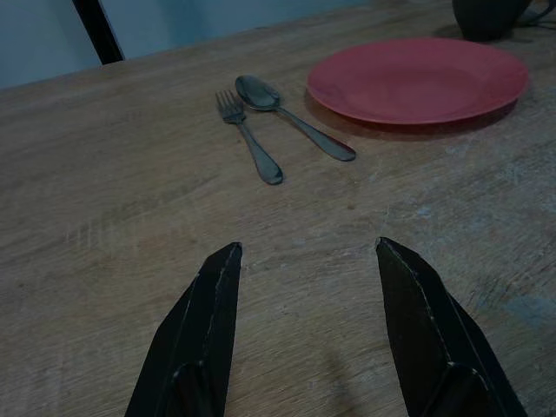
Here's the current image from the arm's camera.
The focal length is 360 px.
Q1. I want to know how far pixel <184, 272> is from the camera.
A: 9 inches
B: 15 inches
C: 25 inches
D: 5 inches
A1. A

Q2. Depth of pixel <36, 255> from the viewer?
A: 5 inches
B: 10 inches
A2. B

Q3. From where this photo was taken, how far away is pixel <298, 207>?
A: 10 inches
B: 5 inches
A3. A

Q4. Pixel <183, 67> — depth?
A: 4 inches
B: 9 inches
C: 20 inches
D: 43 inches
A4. C

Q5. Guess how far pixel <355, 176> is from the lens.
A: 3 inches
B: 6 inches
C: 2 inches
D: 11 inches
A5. D

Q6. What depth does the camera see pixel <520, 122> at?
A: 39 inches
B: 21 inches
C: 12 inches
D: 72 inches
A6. C

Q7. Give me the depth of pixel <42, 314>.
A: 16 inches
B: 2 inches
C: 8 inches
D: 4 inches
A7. C

